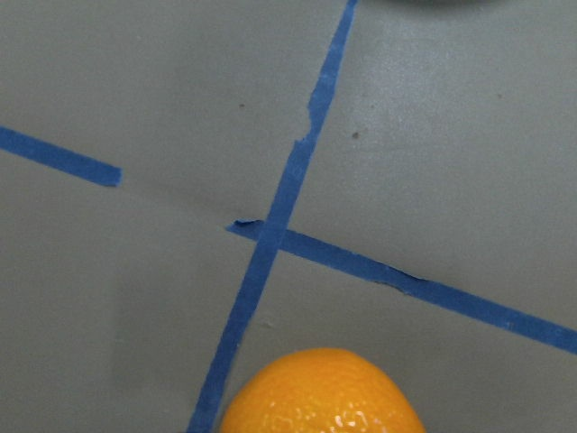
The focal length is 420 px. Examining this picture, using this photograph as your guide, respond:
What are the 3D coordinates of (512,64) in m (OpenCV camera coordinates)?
(0.108, -0.073, 0.202)

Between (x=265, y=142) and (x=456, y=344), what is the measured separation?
12.3cm

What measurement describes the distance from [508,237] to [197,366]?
5.85 inches

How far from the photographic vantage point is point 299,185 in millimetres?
188

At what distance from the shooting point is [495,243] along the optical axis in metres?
0.189

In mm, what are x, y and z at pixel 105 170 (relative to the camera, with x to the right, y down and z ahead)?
(-82, -20, 185)

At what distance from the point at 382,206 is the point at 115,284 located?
121 mm

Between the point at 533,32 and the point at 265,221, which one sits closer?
the point at 265,221

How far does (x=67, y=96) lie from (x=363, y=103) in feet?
0.446

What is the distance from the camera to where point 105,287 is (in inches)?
6.98

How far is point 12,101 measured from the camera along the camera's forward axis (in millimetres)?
187

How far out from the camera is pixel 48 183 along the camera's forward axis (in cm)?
18.3

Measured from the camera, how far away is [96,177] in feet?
0.604

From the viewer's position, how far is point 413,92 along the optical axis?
19.8cm

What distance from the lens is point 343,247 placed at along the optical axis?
18.5 centimetres

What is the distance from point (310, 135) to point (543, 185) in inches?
4.36

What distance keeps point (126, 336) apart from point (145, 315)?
0.037 feet

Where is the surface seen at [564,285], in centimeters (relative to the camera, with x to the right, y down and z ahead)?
(12.4, 3.2, 18.7)

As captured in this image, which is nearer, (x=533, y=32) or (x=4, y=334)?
(x=4, y=334)

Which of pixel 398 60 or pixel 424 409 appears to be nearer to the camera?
pixel 424 409

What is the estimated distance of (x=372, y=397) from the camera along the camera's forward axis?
0.444ft
